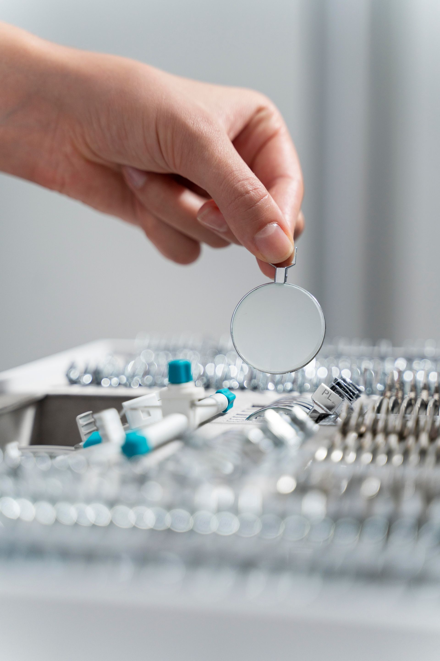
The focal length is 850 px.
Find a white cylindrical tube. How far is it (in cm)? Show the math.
Pixel: (155, 435)
Opposite edges: (122, 451), (187, 418)
Apparent span = sqrt((187 - 122)^2 + (451 - 418)^2) = 73 px
True span: about 2.8 cm
Distance from the camera = focal length * true span / apparent span = 850 * 2.8 / 73 = 32.6 cm
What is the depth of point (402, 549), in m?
0.263
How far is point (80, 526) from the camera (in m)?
0.280
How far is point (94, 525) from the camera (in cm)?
28.0
